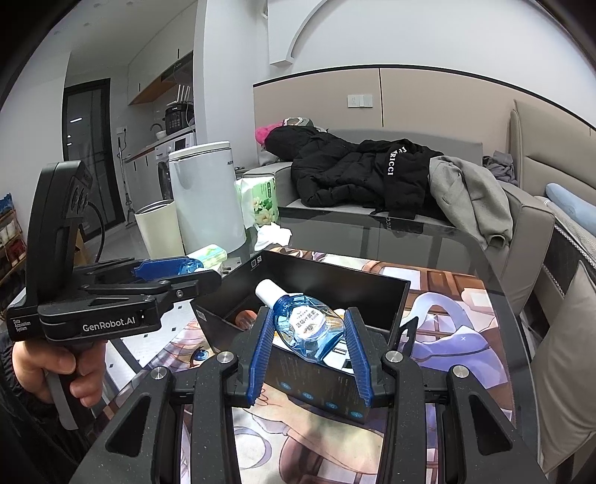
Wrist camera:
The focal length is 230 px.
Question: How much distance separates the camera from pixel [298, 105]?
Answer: Roughly 1.410 m from the viewpoint.

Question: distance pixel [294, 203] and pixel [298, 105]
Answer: Straight line: 0.956 m.

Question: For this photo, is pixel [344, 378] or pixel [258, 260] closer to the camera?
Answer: pixel [344, 378]

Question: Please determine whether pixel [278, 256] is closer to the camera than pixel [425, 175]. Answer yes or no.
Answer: Yes.

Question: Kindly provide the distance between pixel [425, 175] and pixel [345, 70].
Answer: It comes to 1.077 m.

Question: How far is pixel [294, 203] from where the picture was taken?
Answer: Roughly 1.026 m.

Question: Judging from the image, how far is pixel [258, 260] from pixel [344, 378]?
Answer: Just about 0.177 m.

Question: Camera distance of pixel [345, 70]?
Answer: It's roughly 1.149 m from the lens.

